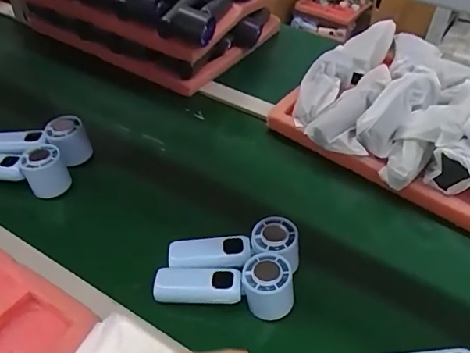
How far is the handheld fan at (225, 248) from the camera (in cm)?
55.2
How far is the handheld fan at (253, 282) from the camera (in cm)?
52.3
